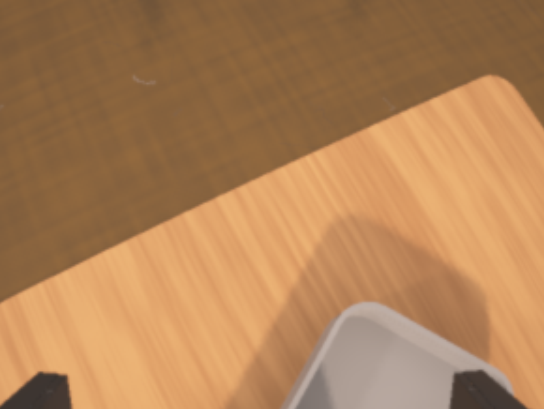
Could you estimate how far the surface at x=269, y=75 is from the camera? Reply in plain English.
0.241 m or so.
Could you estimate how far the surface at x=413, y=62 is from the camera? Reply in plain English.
0.252 m or so.
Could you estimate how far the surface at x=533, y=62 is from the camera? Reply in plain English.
0.262 m or so.
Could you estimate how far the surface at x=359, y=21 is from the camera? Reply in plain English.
0.257 m or so.
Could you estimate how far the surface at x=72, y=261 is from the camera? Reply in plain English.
0.204 m or so.
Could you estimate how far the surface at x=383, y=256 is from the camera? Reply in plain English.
0.216 m or so.
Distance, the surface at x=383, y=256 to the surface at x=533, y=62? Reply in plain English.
They're about 0.142 m apart.
